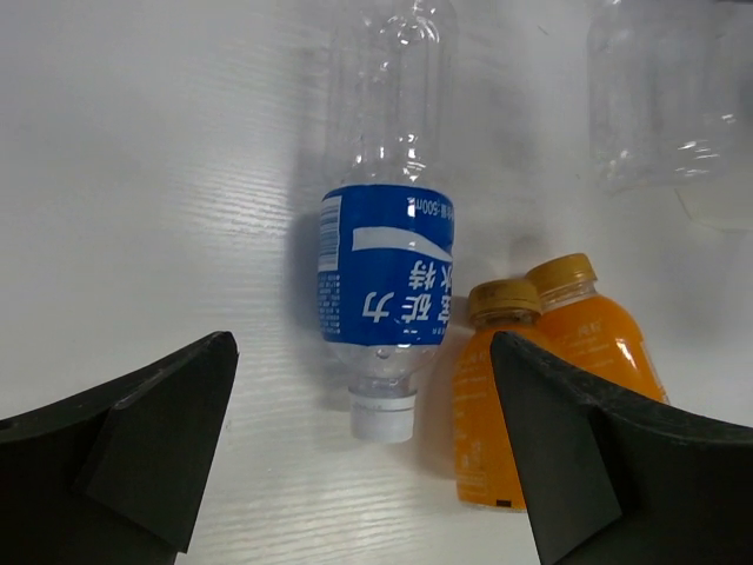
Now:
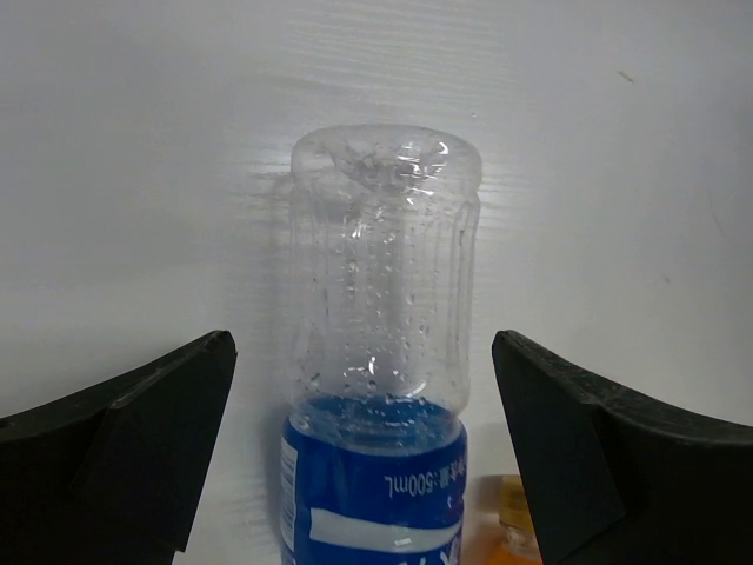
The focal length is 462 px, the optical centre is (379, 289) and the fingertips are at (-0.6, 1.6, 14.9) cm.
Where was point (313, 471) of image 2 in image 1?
[354, 204]
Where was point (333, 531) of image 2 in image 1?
[369, 240]
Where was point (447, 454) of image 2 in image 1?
[444, 199]
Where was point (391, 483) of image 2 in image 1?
[411, 202]
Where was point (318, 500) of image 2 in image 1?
[358, 223]
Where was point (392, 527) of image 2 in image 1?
[410, 232]
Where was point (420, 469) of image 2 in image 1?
[429, 198]
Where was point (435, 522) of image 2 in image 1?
[437, 242]
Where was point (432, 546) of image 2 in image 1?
[436, 257]
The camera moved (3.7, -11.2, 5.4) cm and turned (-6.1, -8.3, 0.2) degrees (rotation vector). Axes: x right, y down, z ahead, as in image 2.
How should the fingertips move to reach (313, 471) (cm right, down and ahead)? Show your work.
Match in image 1: (354, 204)
Lens distortion: small
Corrected for the turn = (354, 204) rotated by (6.1, 8.3, -0.2) degrees = (421, 152)
Shift in y = 152 - 471 = -319 px
Pixels from centre = 152 - 289 = -137 px
Depth = (focal length * move down - pixels from centre * move ahead) / shift = (462 * (-11.2) - (-137) * 5.4) / (-319) = (-5174.4 - (-739.8)) / (-319) = -4434.6 / (-319) = 13.9 cm
Right of the camera = (x - centre x) * depth / focal length = (313 - 379) * 13.9 / 462 = -2.0 cm
Down from the camera = (y - centre y) * depth / focal length = (471 - 289) * 13.9 / 462 = 5.5 cm
Offset = (right, down, depth) - fingertips = (-2.0, 5.5, 13.9) - (-0.6, 1.6, 14.9) = (-1.4, 3.9, -1.0) cm
Between the fingers? maybe
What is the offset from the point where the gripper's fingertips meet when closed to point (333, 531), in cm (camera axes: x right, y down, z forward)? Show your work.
Match in image 1: (369, 240)
Lens distortion: small
Corrected for the turn = (369, 240) rotated by (6.1, 8.3, -0.2) degrees = (436, 189)
Shift in y = 189 - 531 = -342 px
Pixels from centre = 189 - 289 = -100 px
Depth = (focal length * move down - pixels from centre * move ahead) / shift = (462 * (-11.2) - (-100) * 5.4) / (-342) = (-5174.4 - (-540)) / (-342) = -4634.4 / (-342) = 13.6 cm
Right of the camera = (x - centre x) * depth / focal length = (333 - 379) * 13.6 / 462 = -1.4 cm
Down from the camera = (y - centre y) * depth / focal length = (531 - 289) * 13.6 / 462 = 7.1 cm
Offset = (right, down, depth) - fingertips = (-1.4, 7.1, 13.6) - (-0.6, 1.6, 14.9) = (-0.8, 5.5, -1.3) cm
Between the fingers? no
